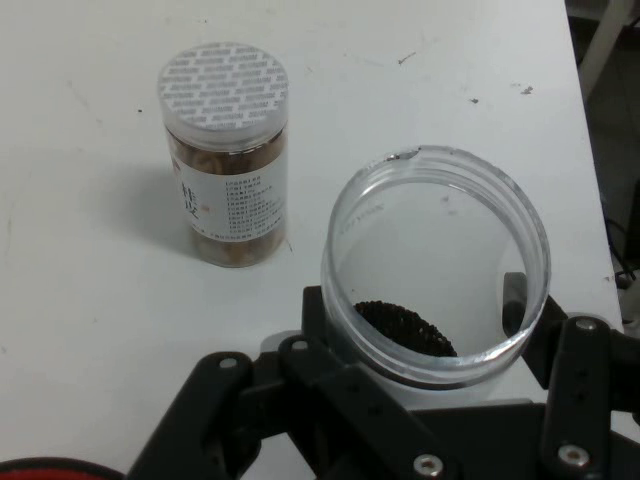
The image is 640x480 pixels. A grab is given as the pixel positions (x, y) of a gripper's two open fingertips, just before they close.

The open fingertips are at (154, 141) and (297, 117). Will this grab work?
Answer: Yes

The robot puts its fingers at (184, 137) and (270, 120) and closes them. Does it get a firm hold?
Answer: No

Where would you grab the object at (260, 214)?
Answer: [[144, 134], [308, 123]]

